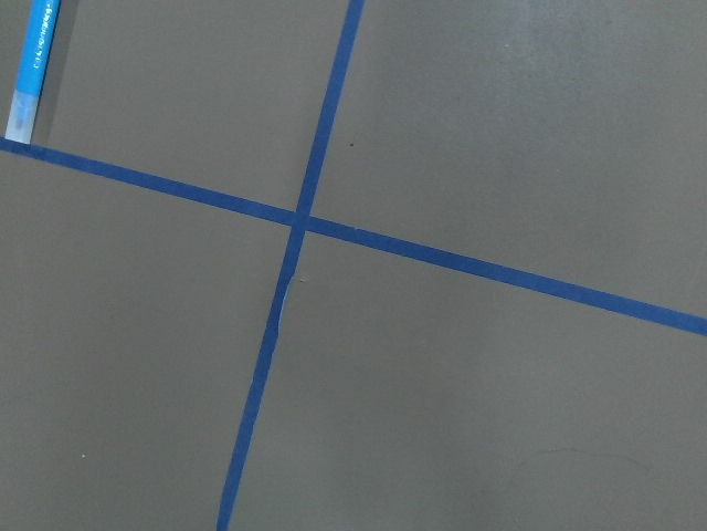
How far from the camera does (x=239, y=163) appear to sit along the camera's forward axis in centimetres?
34.7

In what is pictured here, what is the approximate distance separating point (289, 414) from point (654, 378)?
0.756ft

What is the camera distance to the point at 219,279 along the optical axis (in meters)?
0.349

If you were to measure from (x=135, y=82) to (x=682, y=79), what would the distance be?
0.355 meters

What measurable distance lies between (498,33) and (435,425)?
0.252 meters

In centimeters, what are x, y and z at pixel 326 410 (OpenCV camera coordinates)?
(-1.8, 9.8, 33.9)

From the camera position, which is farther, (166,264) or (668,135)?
(166,264)

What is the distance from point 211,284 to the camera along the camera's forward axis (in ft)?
1.149

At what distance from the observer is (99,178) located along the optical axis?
362mm

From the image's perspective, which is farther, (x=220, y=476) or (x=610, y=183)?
(x=220, y=476)

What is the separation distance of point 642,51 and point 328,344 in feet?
0.875

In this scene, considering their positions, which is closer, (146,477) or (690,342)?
(690,342)

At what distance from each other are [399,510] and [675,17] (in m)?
0.352

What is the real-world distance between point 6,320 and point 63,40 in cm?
20.8

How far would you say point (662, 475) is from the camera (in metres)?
0.309

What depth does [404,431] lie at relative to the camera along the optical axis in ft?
1.087

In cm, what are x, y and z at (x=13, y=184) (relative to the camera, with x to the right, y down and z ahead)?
(-24.9, -5.8, 37.2)

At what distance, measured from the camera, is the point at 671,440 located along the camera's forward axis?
308mm

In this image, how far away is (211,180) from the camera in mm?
350

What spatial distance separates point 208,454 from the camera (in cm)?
35.1

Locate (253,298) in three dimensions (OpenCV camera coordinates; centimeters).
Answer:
(-6.8, 2.3, 34.6)
